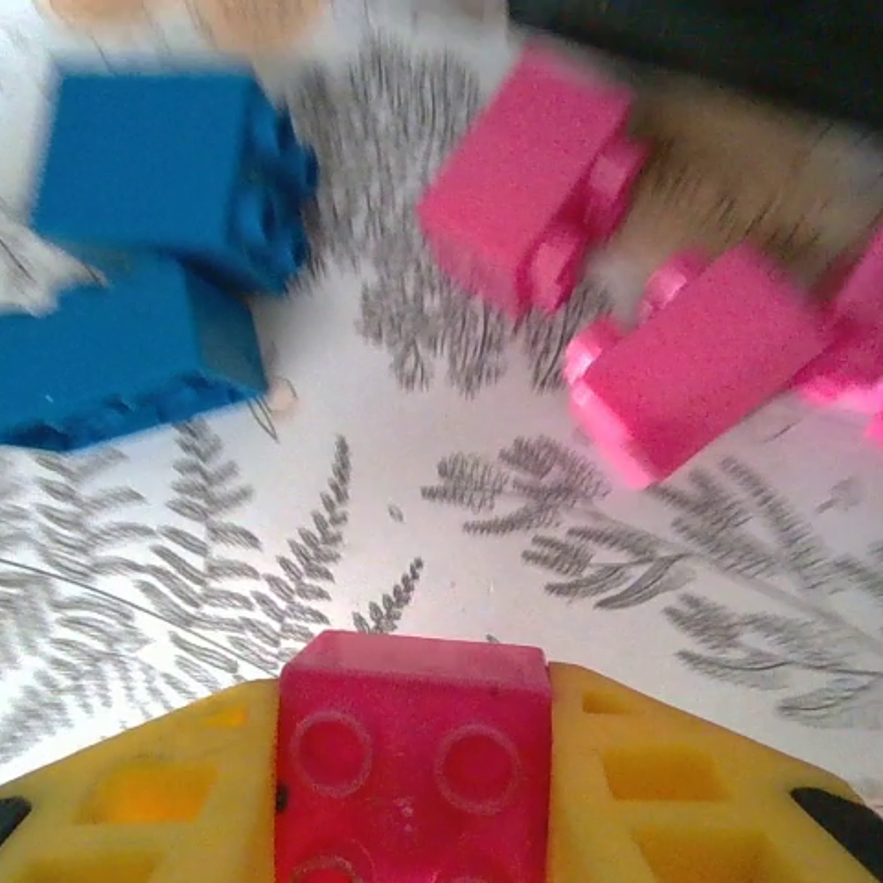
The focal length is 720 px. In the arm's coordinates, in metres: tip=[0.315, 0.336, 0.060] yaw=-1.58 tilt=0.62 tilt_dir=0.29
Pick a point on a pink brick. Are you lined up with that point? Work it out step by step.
Pink brick: pixel (414, 740)
Where the gripper would land if it went straight down: (406, 714)
Error right in the image: about 0.006 m
Error up in the image: about 0.002 m
Image right, in the arm's axes = (cos(yaw), sin(yaw)) = (cos(-1.58), sin(-1.58)) = (-0.009, -1.000)
Image up, in the arm's axes = (-sin(yaw), cos(yaw)) = (1.000, -0.009)
Move = error right * image right + error up * image up = 0.006 * (-0.009, -1.000) + 0.002 * (1.000, -0.009) = (0.002, -0.006) m
New position = tip + move = (0.315, 0.336) + (0.002, -0.006) = (0.317, 0.330) m
Length of the move = sqrt(0.002^2 + (-0.006)^2) = 0.006 m
Lined up (within 0.02 m)? 0.006 < 0.02, so yes
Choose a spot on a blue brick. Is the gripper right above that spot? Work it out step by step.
Blue brick: pixel (144, 350)
Where the gripper would land if it went straight down: (406, 714)
Error right in the image: about -0.045 m
Error up in the image: about 0.055 m
Image right, in the arm's axes = (cos(yaw), sin(yaw)) = (cos(-1.58), sin(-1.58)) = (-0.009, -1.000)
Image up, in the arm's axes = (-sin(yaw), cos(yaw)) = (1.000, -0.009)
Move = error right * image right + error up * image up = -0.045 * (-0.009, -1.000) + 0.055 * (1.000, -0.009) = (0.055, 0.045) m
New position = tip + move = (0.315, 0.336) + (0.055, 0.045) = (0.370, 0.381) m
Length of the move = sqrt(0.055^2 + 0.045^2) = 0.071 m
Lined up (within 0.02 m)? 0.071 >= 0.02, so no
